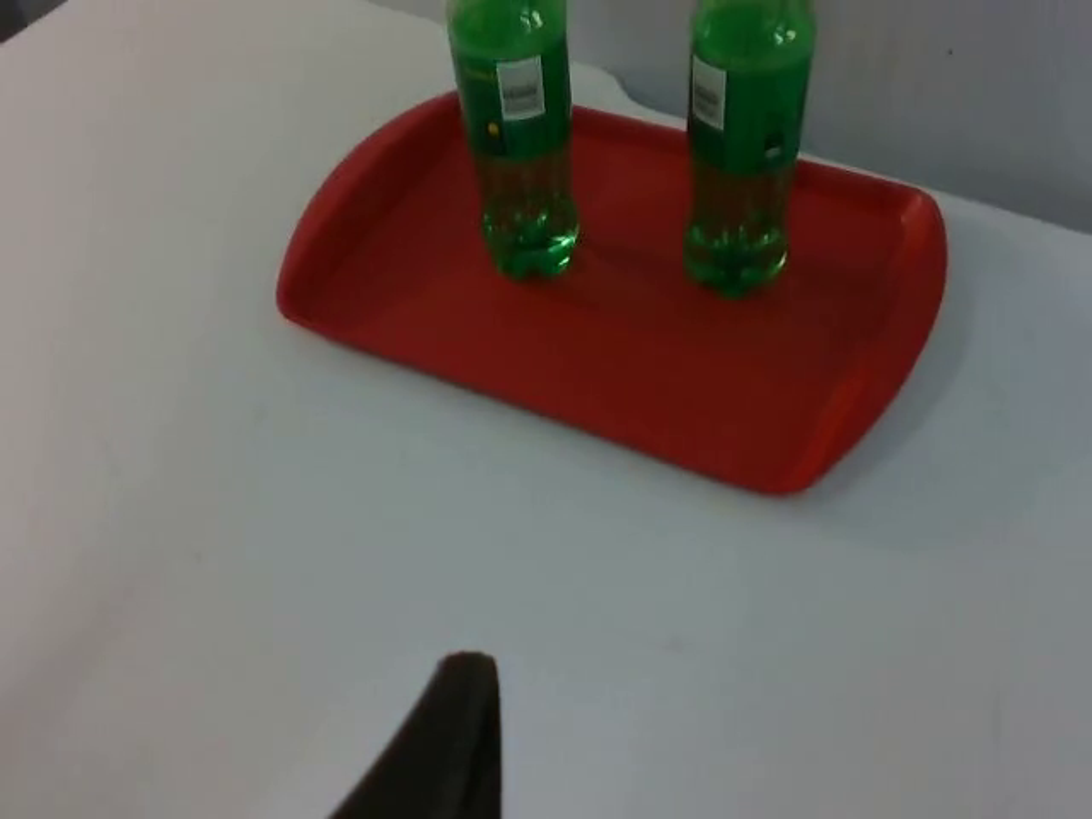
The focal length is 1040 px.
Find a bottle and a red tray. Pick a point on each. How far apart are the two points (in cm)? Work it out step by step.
Bottle: pixel (509, 46), depth ≈ 52.4 cm
Red tray: pixel (748, 393), depth ≈ 57.7 cm
Offset across the image ≈ 21.5 cm
Depth offset = 57.7 − 52.4 = 5.3 cm
Distance = √(offset across the image² + depth offset²) = √(21.5² + 5.3²) = 22.1 cm
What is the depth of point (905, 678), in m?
0.47
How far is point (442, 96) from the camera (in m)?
0.74
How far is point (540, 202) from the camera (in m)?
0.61
